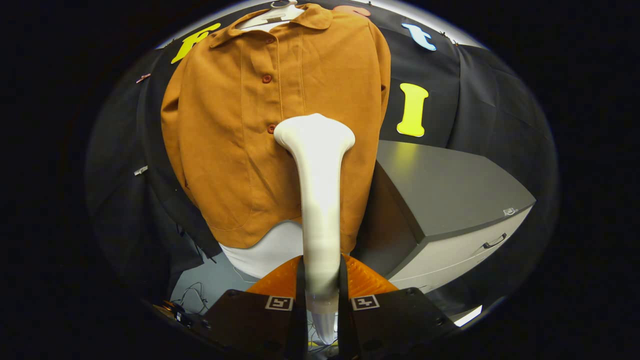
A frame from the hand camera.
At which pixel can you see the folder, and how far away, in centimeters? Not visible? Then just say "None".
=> None
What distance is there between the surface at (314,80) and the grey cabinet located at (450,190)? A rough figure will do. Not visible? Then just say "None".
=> 27 cm.
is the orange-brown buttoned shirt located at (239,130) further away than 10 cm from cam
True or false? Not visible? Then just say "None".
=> True.
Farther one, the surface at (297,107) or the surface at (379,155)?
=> The surface at (379,155).
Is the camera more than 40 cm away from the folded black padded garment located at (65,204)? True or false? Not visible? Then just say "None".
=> None
